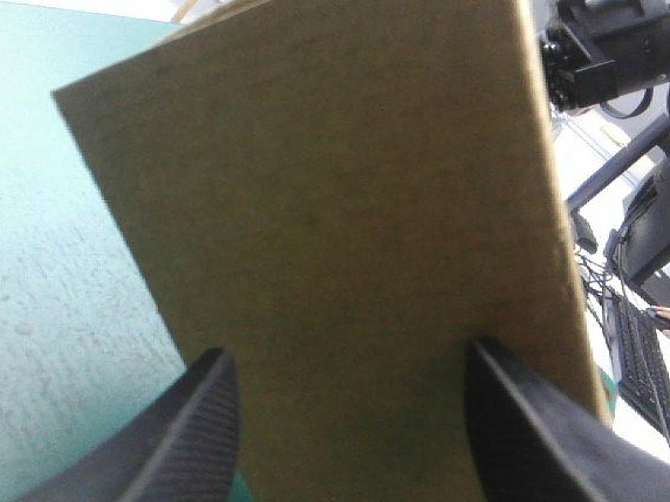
Prompt: Distance between the surface at (234, 311) and the surface at (76, 103) please
Options: 0.02 m | 0.03 m | 0.05 m
Response: 0.05 m

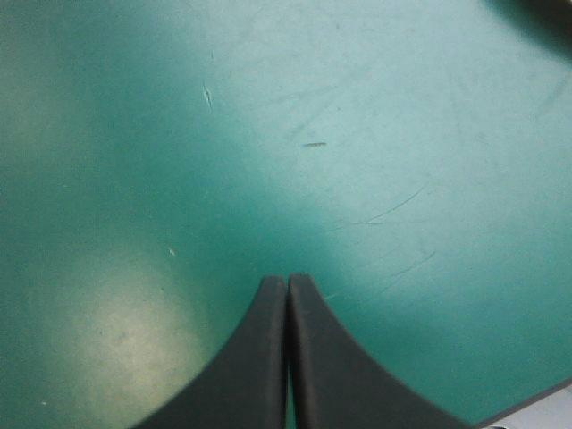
Prompt: Distance between the surface at (397, 15) and the surface at (387, 250) please
Options: 0.05 m | 0.10 m
Response: 0.10 m

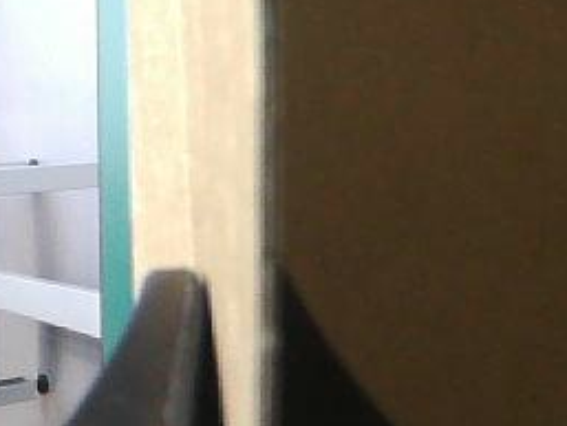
Prompt: Distance between the surface at (232, 382) and the surface at (34, 226) please
Options: 4.97 m | 3.49 m | 2.45 m
Response: 2.45 m

